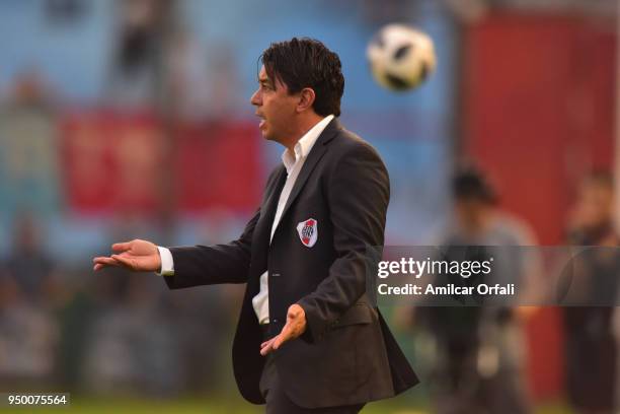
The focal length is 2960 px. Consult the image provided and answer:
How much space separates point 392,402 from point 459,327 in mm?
8210

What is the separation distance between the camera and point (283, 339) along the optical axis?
33.4 feet

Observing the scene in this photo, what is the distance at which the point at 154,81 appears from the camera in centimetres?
3406

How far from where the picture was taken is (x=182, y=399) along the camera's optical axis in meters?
31.0

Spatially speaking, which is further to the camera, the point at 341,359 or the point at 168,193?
the point at 168,193

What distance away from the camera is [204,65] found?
34031mm

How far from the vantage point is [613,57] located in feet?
107

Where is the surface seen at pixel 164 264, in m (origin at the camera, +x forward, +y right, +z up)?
(11.62, -0.57, -0.22)

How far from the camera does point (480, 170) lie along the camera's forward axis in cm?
2122

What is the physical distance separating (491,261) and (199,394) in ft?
56.1

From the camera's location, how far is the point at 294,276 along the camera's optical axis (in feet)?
36.2

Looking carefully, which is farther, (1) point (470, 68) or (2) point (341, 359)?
(1) point (470, 68)

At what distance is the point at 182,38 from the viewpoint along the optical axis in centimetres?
3428

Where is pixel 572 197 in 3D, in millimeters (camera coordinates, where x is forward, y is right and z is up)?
(33187, 2952, 108)

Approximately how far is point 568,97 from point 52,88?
5.85 meters

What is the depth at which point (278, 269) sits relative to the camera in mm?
11125

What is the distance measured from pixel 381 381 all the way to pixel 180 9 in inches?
926

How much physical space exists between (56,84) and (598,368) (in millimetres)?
14531

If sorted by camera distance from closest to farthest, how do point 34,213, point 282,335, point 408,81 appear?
point 282,335 < point 408,81 < point 34,213

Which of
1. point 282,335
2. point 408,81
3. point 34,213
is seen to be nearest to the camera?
point 282,335

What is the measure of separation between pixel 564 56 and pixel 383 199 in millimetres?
22155

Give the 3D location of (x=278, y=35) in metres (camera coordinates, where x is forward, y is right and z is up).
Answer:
(32.94, -0.36, 1.91)

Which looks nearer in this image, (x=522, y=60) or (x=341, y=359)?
(x=341, y=359)
